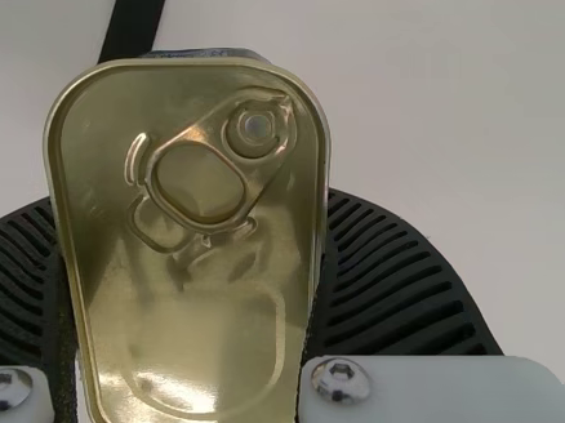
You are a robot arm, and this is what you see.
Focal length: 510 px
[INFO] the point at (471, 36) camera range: 30.9 cm.
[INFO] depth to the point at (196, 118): 9.1 cm.
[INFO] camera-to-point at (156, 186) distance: 9.4 cm.
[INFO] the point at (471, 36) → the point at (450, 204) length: 10.1 cm.
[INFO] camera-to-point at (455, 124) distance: 30.4 cm.
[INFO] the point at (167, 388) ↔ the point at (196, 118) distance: 5.8 cm.
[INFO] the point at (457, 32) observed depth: 30.6 cm.
